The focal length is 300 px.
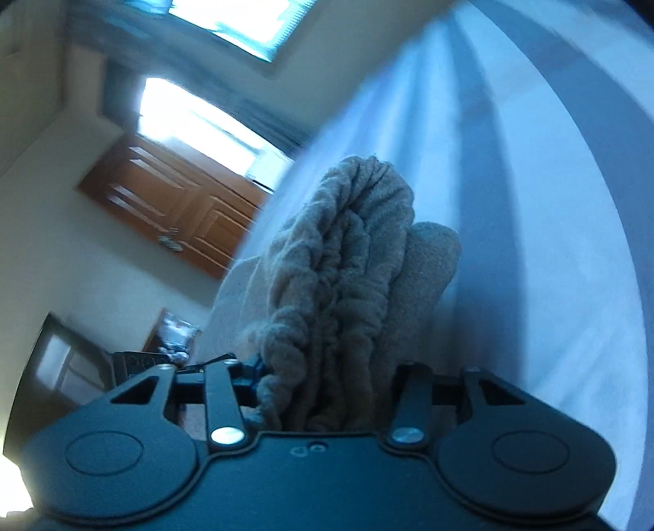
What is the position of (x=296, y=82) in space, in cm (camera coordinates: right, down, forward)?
(-13.7, -112.5, 149.1)

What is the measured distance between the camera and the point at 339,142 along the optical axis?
63.8 cm

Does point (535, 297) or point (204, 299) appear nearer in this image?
point (535, 297)

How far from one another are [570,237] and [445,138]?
18.9 cm

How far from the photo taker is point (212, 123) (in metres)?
3.049

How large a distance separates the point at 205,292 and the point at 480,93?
217.8cm

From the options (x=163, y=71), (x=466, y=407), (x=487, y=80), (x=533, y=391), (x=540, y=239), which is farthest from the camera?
(x=163, y=71)

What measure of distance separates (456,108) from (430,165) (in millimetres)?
86

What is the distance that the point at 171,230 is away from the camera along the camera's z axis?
2.076 m

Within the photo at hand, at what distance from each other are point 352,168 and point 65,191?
8.684 ft

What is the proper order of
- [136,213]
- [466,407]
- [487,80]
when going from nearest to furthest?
[466,407], [487,80], [136,213]

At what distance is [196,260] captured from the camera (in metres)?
2.140

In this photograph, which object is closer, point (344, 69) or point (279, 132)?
point (344, 69)

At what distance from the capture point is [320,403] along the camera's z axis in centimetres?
9.6

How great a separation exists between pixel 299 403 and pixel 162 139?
2781 mm

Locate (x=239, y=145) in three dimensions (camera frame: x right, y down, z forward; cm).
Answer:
(-94.4, -156.3, 326.7)

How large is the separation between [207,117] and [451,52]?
3286 millimetres

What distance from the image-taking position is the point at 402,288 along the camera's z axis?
10.7 centimetres

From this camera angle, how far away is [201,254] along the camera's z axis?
7.090ft

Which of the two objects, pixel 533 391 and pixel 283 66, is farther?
pixel 283 66

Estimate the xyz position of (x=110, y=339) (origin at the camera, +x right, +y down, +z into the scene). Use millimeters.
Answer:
(-1436, 421, 1709)

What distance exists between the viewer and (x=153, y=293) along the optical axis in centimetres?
194.5

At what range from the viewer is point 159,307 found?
1940 millimetres
